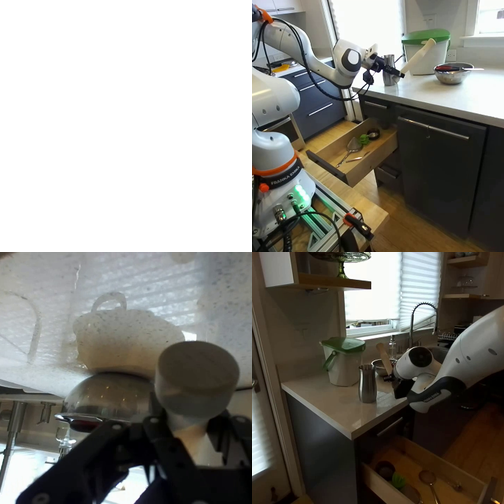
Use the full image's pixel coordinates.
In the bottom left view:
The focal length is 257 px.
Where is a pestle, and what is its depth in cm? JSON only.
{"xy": [197, 372], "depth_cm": 11.8}
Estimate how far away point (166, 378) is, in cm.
11.8
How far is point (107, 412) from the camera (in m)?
0.353
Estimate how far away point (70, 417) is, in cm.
38.2
